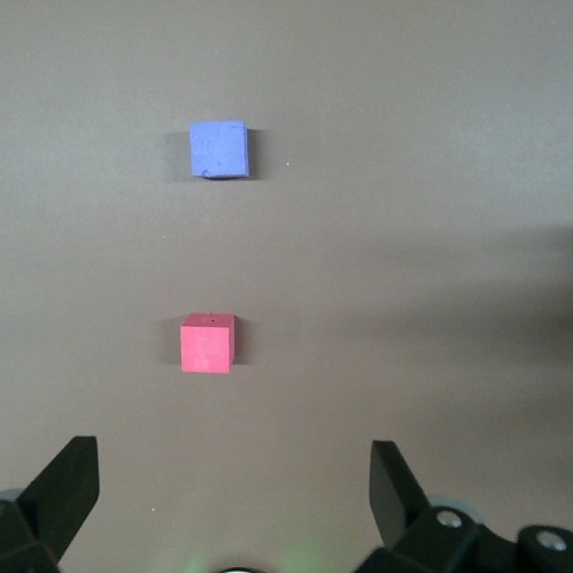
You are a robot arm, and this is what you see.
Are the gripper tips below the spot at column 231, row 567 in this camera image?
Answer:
No.
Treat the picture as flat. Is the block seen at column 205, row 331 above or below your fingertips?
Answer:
Above.
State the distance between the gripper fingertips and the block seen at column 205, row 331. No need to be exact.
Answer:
404 millimetres.
